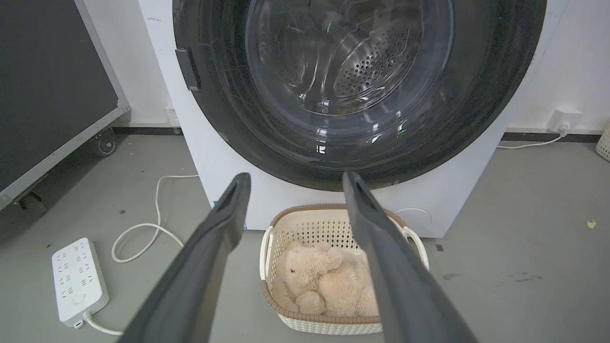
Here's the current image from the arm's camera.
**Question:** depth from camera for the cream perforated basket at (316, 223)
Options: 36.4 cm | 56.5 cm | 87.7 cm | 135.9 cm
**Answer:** 56.5 cm

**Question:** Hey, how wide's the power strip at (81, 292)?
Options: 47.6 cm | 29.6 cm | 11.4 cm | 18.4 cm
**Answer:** 11.4 cm

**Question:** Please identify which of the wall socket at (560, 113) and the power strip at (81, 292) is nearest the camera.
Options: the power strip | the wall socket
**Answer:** the power strip

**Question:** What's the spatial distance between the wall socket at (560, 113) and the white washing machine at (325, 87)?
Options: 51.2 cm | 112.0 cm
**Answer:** 112.0 cm

